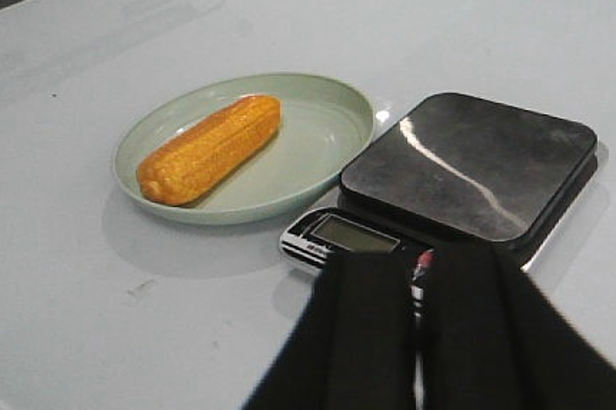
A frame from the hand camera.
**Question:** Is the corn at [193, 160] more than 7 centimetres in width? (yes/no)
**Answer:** No

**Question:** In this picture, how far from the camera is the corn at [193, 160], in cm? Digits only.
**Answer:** 49.2

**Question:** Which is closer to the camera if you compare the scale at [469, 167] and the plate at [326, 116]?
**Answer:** scale

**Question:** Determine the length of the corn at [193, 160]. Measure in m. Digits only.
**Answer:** 0.126

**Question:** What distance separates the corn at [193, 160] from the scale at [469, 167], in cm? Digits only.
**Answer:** 19.2

